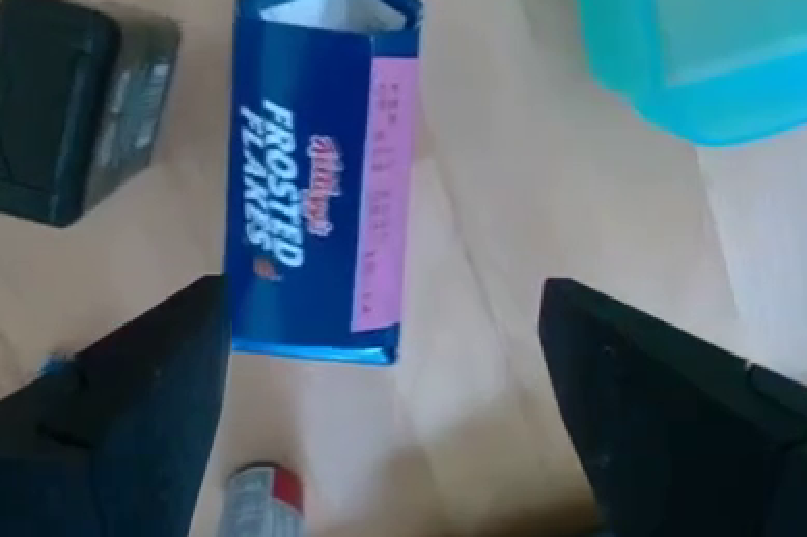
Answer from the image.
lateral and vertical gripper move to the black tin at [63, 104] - Left by 3 inches, up by 1 inch.
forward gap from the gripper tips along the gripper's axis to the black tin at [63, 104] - 3 inches.
